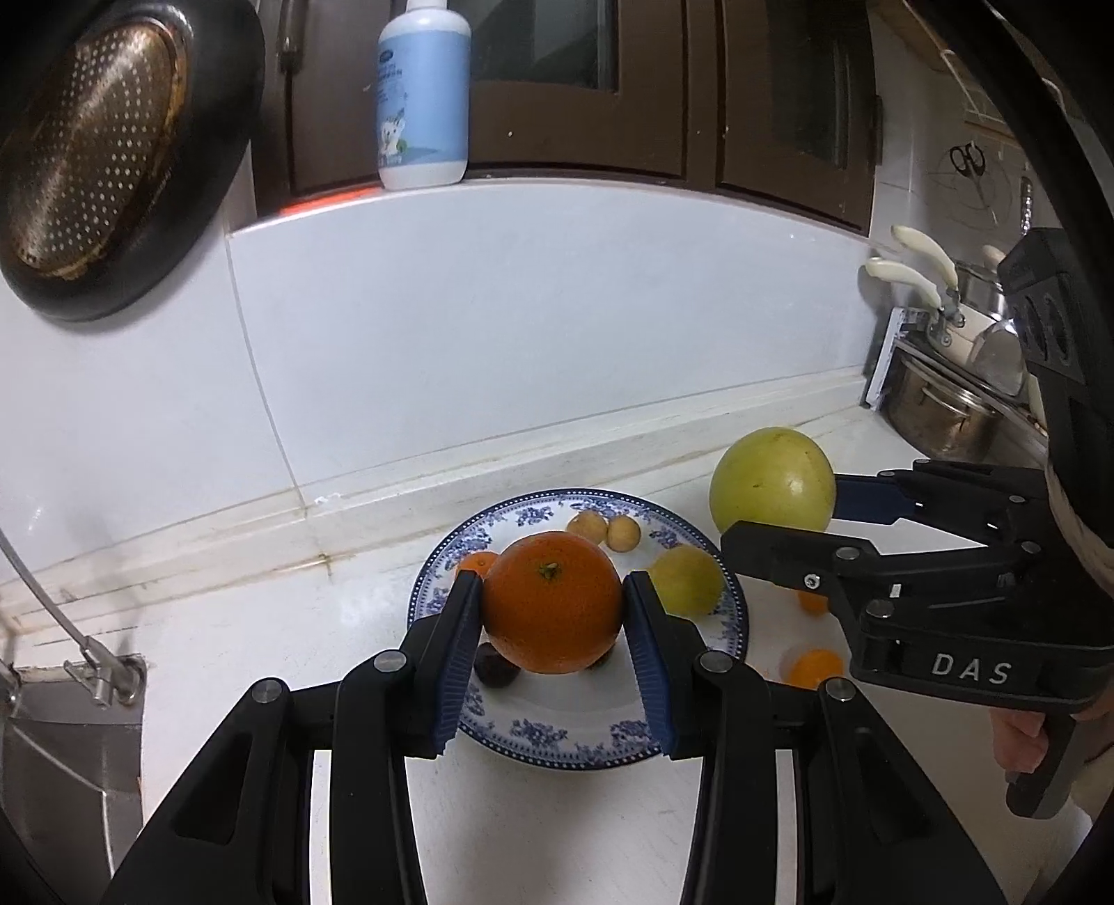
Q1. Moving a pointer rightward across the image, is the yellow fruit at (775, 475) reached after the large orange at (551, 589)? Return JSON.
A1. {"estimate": "yes"}

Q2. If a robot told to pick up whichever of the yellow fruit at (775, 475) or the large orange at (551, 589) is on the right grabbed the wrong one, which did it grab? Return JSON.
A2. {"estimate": "the large orange"}

